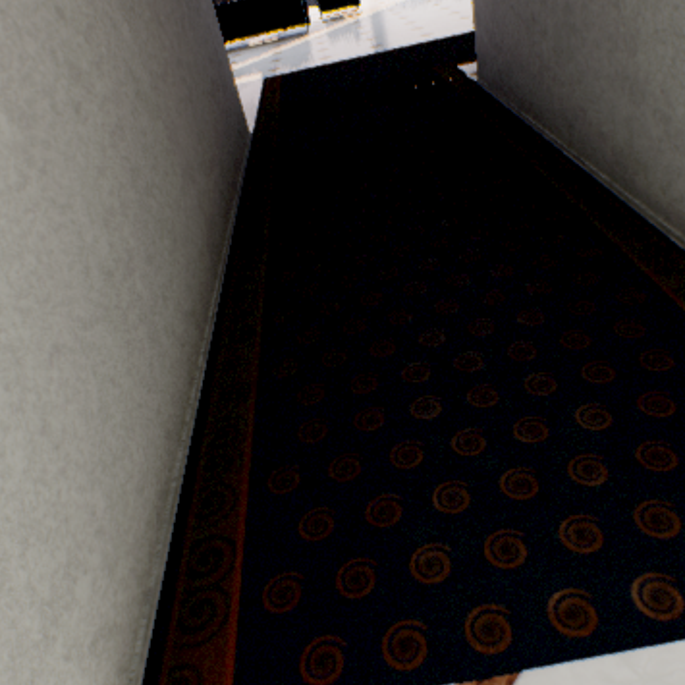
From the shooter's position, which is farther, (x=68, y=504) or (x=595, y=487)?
(x=595, y=487)

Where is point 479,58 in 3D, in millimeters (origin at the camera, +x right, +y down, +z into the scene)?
(1307, -2698, 5823)

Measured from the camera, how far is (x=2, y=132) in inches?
61.5

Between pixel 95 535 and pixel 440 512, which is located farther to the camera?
pixel 440 512

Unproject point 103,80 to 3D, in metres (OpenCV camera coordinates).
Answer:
(-0.90, -0.99, 2.34)

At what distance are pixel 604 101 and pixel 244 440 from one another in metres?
2.68

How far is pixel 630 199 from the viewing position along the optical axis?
10.8 feet

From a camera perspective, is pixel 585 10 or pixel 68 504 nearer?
pixel 68 504

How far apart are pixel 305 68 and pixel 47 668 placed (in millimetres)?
8538

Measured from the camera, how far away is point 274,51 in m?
10.5

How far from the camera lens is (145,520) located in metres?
1.91

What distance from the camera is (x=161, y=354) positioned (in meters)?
2.35

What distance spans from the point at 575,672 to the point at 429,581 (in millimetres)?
426

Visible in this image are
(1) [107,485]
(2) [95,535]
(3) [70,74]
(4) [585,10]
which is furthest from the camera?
(4) [585,10]

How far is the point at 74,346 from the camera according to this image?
1696mm

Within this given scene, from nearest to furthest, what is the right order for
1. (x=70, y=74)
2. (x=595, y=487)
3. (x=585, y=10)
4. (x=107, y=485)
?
1. (x=107, y=485)
2. (x=595, y=487)
3. (x=70, y=74)
4. (x=585, y=10)

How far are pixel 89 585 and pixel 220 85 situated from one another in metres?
4.34

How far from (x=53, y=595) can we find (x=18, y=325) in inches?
24.1

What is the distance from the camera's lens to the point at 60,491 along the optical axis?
4.87 ft

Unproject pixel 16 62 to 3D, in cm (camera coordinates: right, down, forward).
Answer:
(-89, -77, 170)

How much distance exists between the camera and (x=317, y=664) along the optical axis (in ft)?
5.24

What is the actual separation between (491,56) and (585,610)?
199 inches

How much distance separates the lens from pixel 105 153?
2.21 meters
